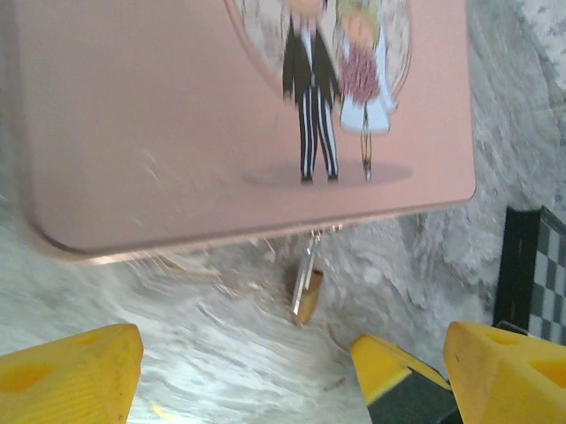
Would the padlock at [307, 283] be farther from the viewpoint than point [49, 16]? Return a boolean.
True
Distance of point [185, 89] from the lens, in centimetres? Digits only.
11.2
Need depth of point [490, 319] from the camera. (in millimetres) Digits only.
439
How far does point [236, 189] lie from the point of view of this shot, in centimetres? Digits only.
12.4
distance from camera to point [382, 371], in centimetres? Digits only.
21.8
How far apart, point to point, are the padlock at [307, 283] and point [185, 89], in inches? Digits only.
6.4
